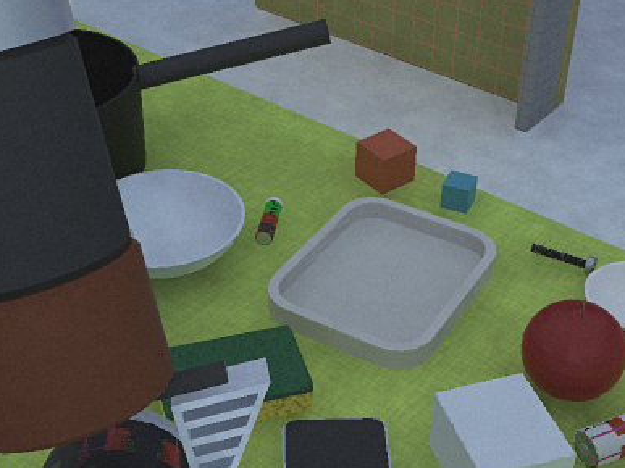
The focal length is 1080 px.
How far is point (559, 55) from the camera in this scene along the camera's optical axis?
239.5cm

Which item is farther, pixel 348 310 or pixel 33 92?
pixel 348 310

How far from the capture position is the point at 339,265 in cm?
86.3

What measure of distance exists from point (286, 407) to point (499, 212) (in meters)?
0.298

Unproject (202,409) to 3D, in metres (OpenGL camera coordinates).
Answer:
(-0.039, -0.063, -0.384)

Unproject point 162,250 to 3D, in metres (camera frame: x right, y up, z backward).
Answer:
(-0.122, -0.014, -0.875)

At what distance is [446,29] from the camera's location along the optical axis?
2554mm

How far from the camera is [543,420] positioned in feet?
2.186

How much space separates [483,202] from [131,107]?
313mm

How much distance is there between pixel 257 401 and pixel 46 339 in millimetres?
80

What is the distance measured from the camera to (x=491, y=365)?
776 mm

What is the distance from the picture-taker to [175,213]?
2.985 feet

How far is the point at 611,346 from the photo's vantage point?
712 millimetres

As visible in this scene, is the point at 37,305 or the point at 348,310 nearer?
the point at 37,305

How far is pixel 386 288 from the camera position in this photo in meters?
0.840

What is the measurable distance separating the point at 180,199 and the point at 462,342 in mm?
274
